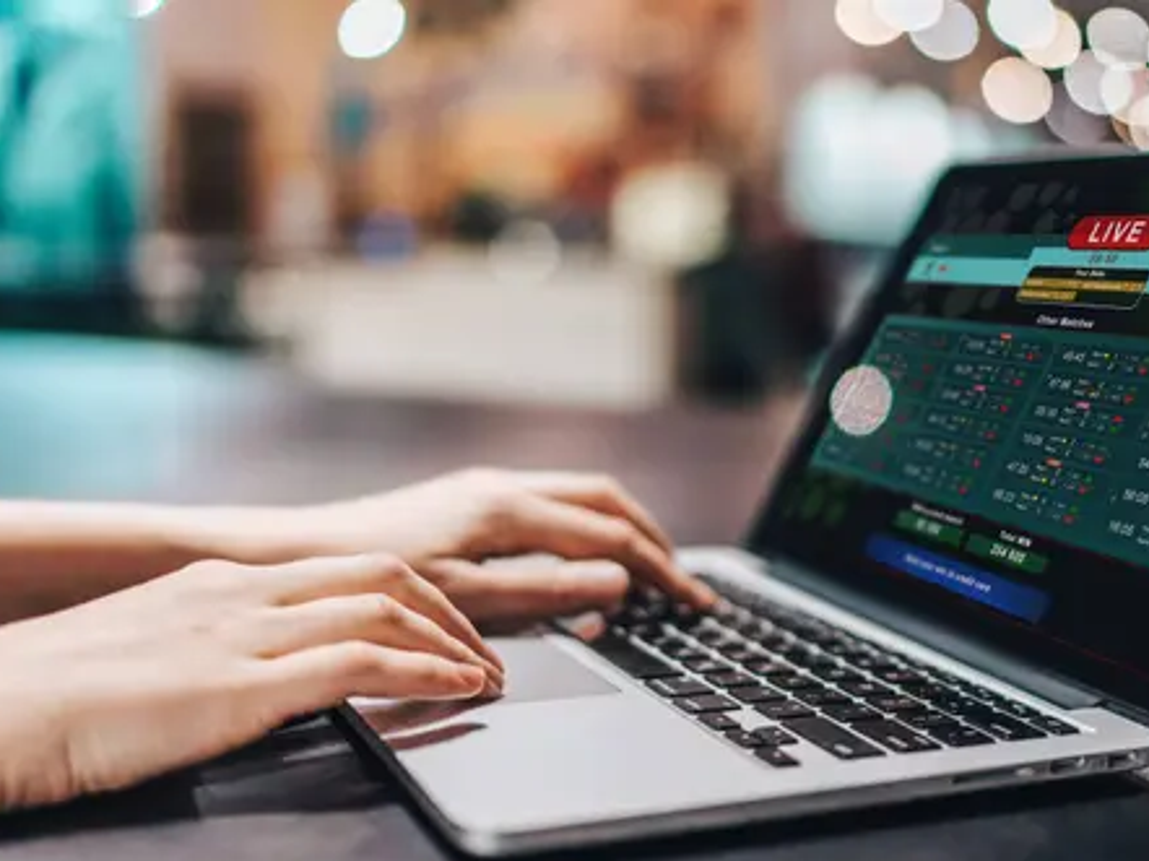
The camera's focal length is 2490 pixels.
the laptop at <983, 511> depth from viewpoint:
86.6 centimeters
